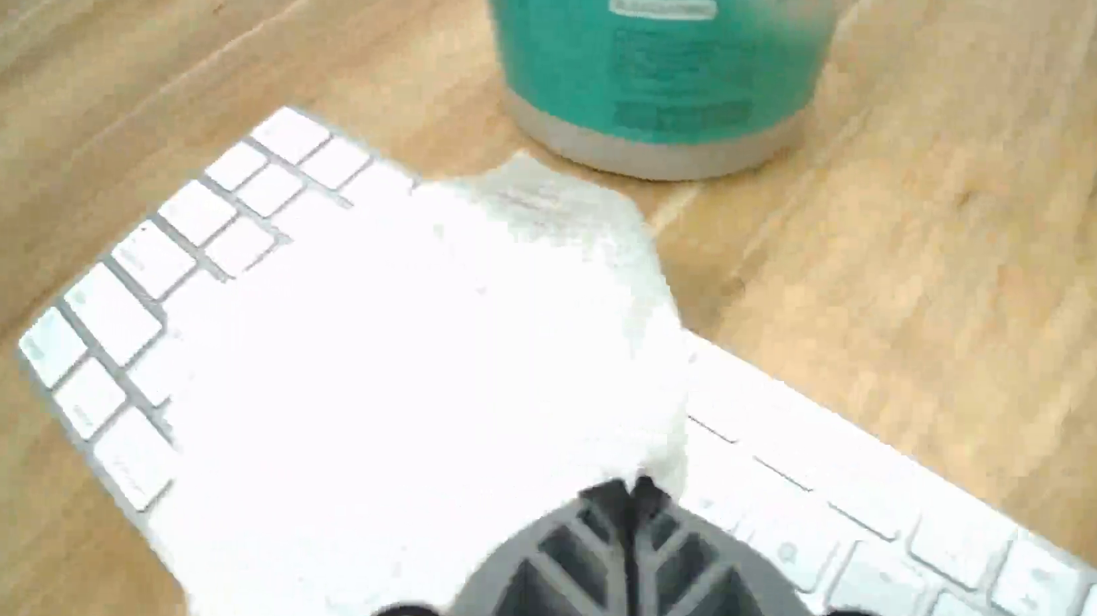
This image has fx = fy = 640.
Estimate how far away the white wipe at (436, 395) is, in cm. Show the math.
Actual span ~ 13.4 cm
Edges: (163, 559), (658, 263)
Apparent span = sqrt((658 - 163)**2 + (559 - 263)**2) = 577 px
Depth = focal length * actual span / apparent span = 640 * 13.4 / 577 = 14.9 cm
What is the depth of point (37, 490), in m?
0.14
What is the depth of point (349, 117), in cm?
21.5
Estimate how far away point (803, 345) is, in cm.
16.4
